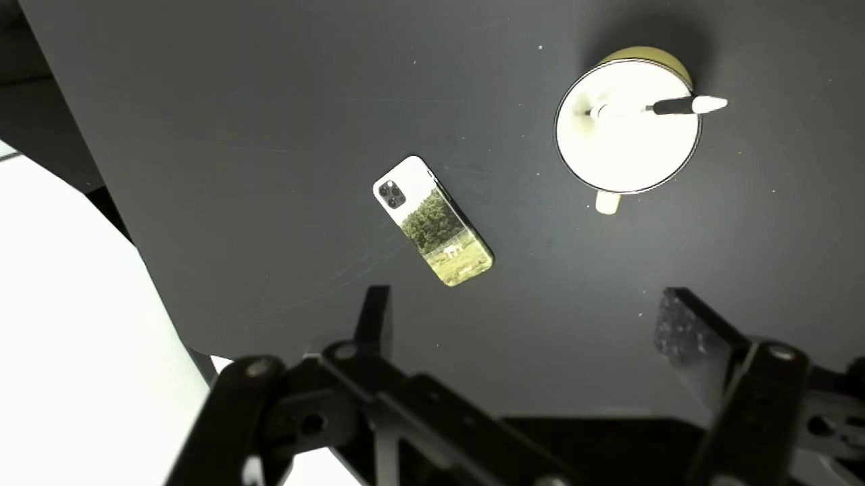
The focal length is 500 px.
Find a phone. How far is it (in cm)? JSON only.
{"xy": [409, 193], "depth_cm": 54.8}
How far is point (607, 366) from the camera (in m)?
0.566
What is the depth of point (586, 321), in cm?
54.6
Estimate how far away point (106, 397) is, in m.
1.040
